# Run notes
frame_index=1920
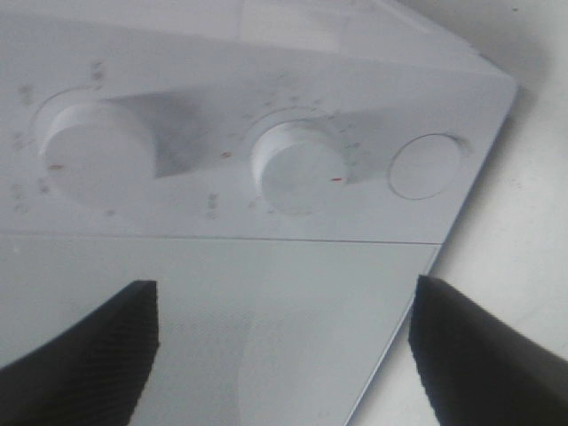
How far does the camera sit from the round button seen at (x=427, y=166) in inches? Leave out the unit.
7.9

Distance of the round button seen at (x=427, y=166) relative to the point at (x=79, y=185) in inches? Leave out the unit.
5.7

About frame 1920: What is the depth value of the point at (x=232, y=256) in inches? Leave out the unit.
8.5

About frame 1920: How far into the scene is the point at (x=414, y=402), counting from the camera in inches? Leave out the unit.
11.2

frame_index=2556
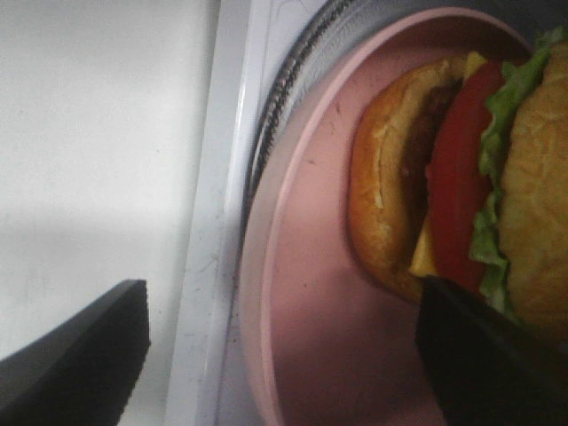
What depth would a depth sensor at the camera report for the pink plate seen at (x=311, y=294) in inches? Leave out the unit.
6.7

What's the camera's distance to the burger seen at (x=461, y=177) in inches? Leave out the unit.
5.2

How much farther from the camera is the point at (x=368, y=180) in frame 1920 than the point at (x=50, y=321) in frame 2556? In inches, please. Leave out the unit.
1.1

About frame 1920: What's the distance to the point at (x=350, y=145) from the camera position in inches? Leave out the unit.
7.4

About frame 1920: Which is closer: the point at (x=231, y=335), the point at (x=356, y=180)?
point at (x=356, y=180)

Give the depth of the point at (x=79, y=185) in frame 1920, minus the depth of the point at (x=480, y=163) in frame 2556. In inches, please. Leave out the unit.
1.1

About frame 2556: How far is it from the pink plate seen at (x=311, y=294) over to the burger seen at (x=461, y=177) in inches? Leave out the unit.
2.9

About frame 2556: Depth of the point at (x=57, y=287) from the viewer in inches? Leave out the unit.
6.8

